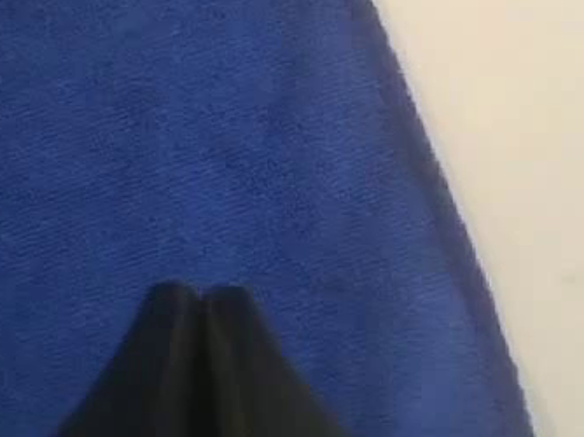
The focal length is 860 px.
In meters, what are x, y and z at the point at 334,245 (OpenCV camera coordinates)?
(0.009, 0.006, 0.188)

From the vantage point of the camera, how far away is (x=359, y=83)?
0.612ft

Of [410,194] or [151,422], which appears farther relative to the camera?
[410,194]

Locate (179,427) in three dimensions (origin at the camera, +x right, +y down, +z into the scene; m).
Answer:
(-0.011, 0.020, 0.086)

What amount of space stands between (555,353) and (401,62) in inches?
2.71

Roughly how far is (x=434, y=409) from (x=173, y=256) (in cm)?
6.3

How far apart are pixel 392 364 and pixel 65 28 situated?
0.331 ft

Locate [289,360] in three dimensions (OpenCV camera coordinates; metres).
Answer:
(-0.001, 0.030, 0.189)

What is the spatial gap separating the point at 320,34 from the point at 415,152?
3.3 cm

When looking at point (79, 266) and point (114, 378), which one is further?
point (79, 266)

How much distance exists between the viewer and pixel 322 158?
18.7cm

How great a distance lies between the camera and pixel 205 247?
18.7 centimetres

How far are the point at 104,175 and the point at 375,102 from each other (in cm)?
6.1

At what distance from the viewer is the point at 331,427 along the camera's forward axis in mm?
87

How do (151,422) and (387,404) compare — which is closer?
(151,422)

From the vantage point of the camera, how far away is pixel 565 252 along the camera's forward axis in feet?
0.63

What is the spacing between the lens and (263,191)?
0.19 m

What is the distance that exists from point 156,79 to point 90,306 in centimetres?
5.2

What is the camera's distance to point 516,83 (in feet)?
0.62

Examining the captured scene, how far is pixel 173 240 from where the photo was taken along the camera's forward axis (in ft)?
0.61

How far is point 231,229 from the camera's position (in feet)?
0.61
